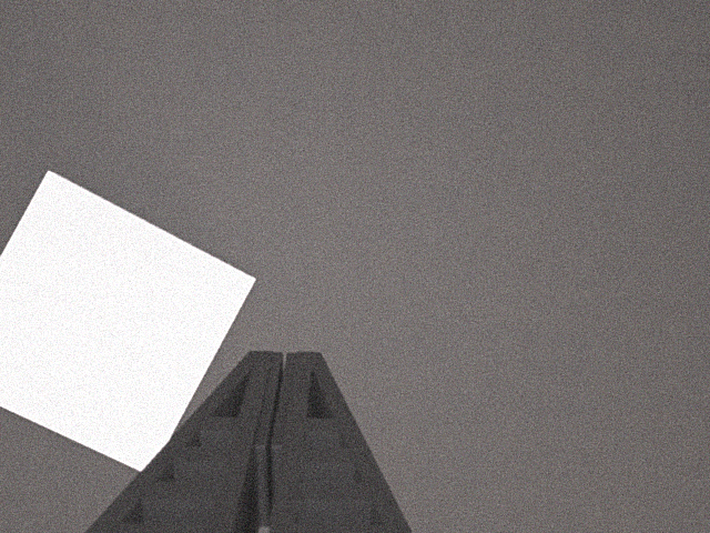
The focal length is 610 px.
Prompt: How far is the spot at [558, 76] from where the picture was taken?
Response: About 16.0 cm

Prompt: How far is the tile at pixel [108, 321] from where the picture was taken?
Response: About 14.4 cm

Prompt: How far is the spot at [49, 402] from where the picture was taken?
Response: About 14.3 cm

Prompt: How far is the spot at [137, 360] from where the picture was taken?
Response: About 14.5 cm

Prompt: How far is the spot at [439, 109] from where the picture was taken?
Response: About 15.6 cm

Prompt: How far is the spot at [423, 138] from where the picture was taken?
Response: About 15.6 cm

